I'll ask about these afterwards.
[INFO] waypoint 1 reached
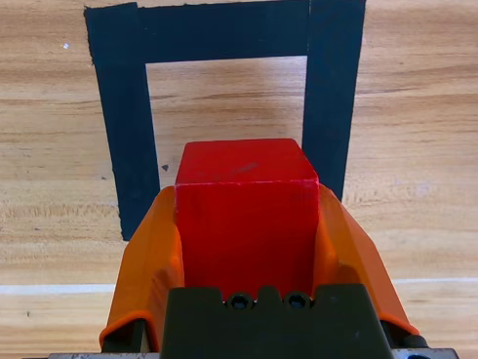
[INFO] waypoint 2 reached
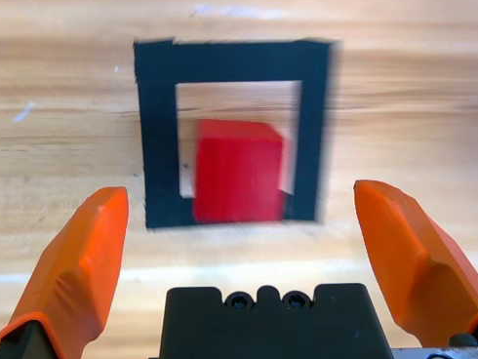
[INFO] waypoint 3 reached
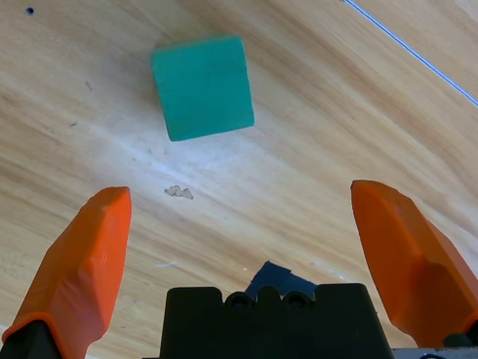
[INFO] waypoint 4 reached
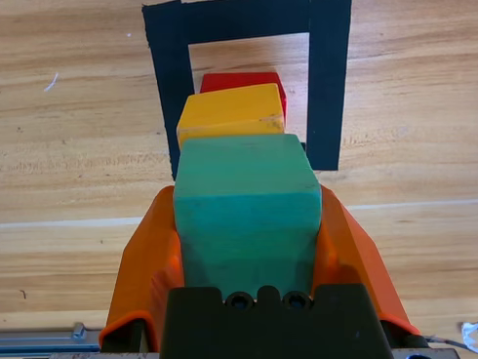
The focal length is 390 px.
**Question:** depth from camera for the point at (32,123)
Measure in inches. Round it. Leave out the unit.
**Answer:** 9

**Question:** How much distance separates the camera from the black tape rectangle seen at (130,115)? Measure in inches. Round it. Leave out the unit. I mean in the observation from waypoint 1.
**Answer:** 6

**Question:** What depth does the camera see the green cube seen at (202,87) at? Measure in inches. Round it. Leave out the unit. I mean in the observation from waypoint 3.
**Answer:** 7

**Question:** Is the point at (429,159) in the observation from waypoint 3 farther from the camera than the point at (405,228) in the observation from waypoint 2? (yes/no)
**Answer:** yes

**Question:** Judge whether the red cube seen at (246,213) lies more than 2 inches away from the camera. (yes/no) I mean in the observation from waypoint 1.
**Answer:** yes

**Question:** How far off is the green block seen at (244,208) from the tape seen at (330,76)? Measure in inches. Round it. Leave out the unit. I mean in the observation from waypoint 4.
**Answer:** 5

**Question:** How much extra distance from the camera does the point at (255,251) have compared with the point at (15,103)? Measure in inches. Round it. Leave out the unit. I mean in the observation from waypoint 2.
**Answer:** 2

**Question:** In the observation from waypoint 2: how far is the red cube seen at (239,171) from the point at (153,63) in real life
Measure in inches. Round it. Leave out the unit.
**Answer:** 3

